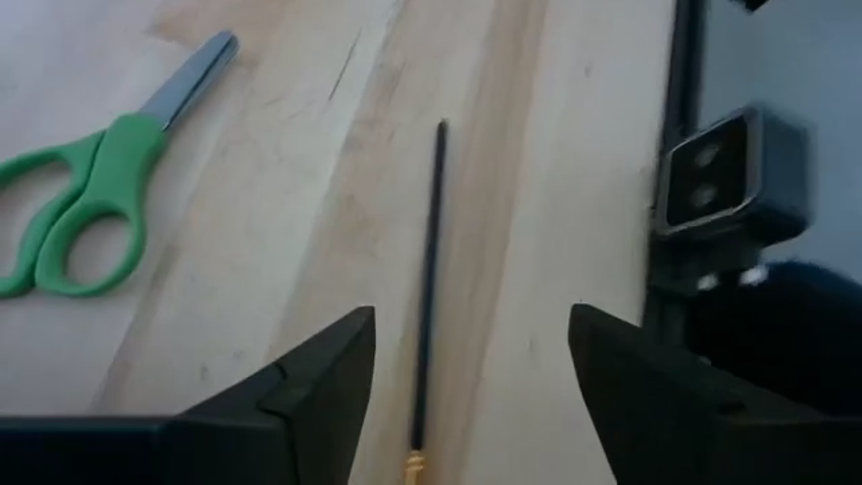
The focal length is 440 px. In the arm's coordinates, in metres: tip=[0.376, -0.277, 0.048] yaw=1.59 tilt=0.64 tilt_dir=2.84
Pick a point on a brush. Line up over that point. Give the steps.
Brush: pixel (430, 291)
Where the gripper would land: (426, 336)
Gap right in the image ≈ 0.001 m
Gap up in the image ≈ 0.018 m
Image right, in the arm's axes = (cos(yaw), sin(yaw)) = (cos(1.59), sin(1.59)) = (-0.019, 1.000)
Image up, in the arm's axes = (-sin(yaw), cos(yaw)) = (-1.000, -0.019)
Move = gap right * image right + gap up * image up = 0.001 * (-0.019, 1.000) + 0.018 * (-1.000, -0.019) = (-0.018, 0.001) m
Target = tip + move = (0.376, -0.277) + (-0.018, 0.001) = (0.358, -0.276) m
Distance to move = sqrt((-0.018)^2 + 0.001^2) = 0.018 m
Already lined up (within 0.02 m)? 0.018 < 0.02, so yes
